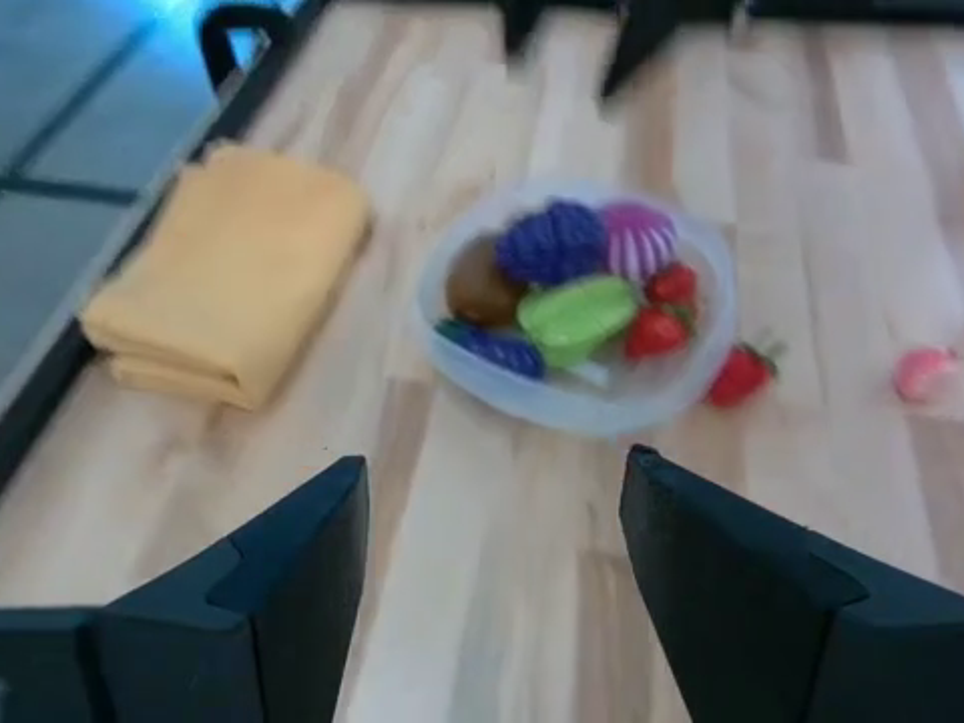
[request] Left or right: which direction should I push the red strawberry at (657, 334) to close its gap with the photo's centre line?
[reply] left
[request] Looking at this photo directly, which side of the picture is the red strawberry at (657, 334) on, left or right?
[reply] right
